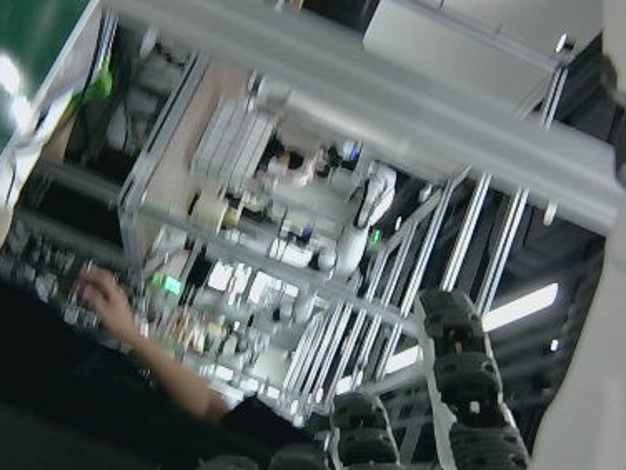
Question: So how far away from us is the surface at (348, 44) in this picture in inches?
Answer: around 25.7 inches

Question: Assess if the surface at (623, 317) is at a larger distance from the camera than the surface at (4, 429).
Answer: nope

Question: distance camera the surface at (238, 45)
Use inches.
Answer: around 25.7 inches

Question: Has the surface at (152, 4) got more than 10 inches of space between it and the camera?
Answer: yep

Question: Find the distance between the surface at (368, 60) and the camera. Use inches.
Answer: around 25.6 inches

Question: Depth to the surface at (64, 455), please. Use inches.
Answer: around 23.8 inches

